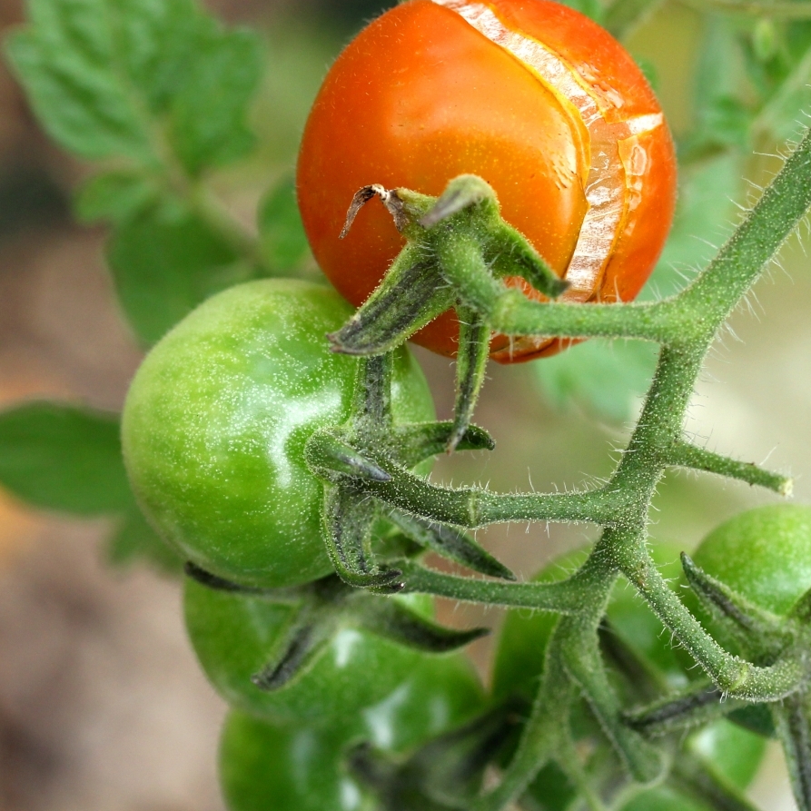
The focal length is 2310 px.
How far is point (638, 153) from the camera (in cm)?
21.8
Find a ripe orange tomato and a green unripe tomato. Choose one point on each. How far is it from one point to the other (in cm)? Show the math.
Ripe orange tomato: pixel (499, 132), depth ≈ 21.2 cm
Green unripe tomato: pixel (245, 428), depth ≈ 21.5 cm
Offset across the image ≈ 3.6 cm
Depth offset = 21.5 - 21.2 = 0.3 cm
Distance = √(offset across the image² + depth offset²) = √(3.6² + 0.3²) = 3.6 cm
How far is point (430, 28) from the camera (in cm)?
21.7
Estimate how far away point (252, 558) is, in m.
0.218
